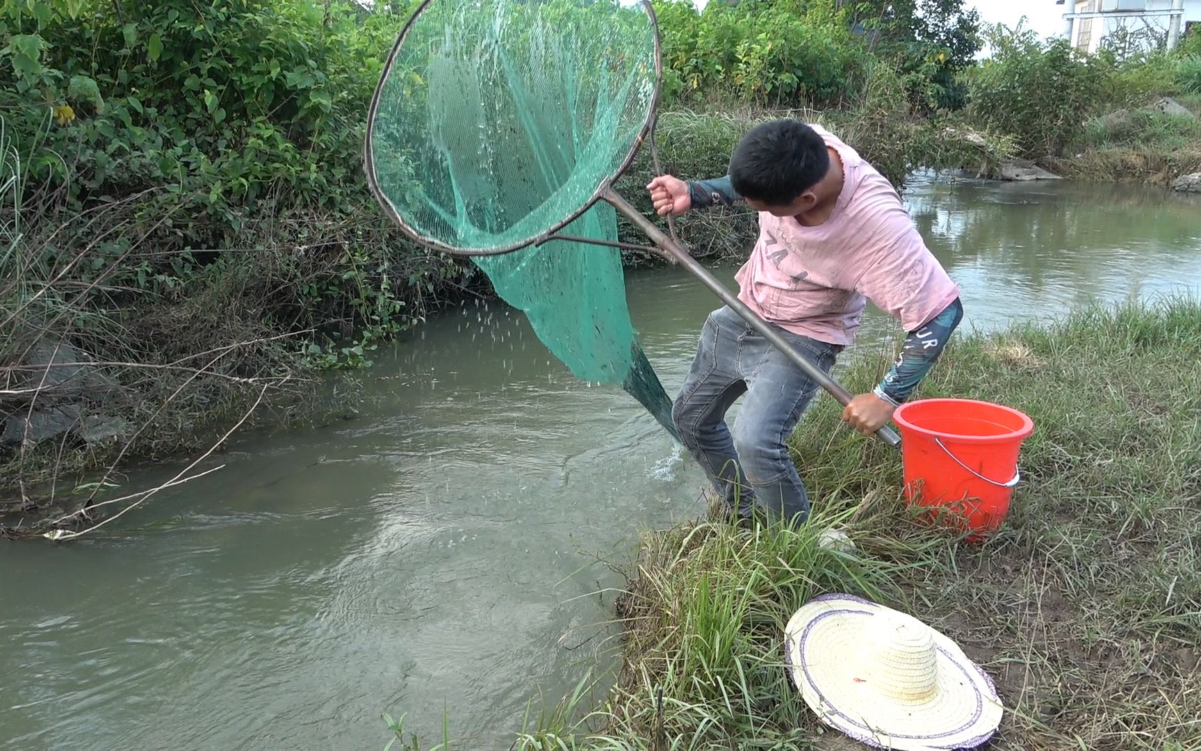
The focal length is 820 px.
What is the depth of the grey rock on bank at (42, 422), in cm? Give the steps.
Edge pixels: (3, 433), (81, 417)
True size ~ 32.4 cm
Size in the image = sqrt((81 - 3)**2 + (433 - 417)**2) = 80 px
Depth = focal length * true size / size in the image = 820 * 32.4 / 80 = 332.1 cm
